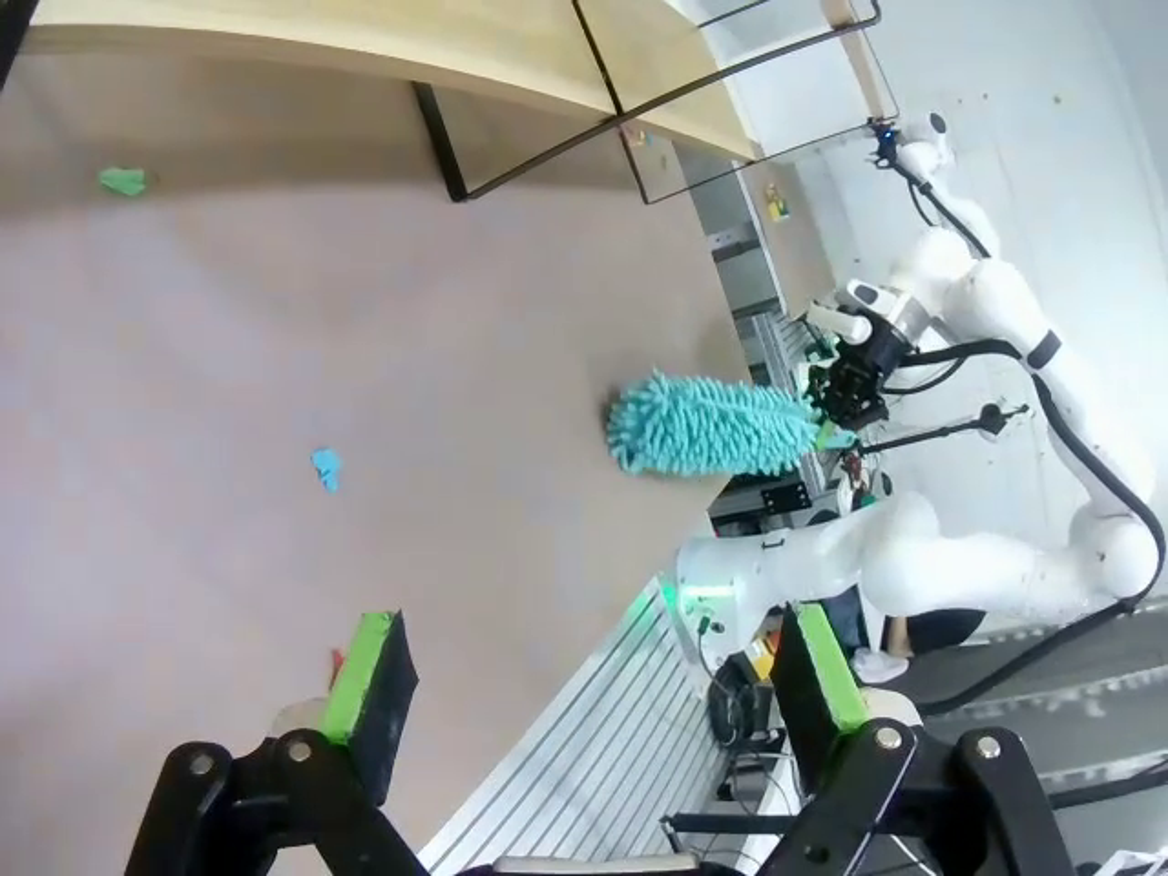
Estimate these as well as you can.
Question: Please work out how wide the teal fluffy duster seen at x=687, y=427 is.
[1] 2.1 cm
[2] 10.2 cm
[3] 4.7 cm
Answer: 2

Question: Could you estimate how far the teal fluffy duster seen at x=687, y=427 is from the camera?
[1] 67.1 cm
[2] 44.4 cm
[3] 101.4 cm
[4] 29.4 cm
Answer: 1

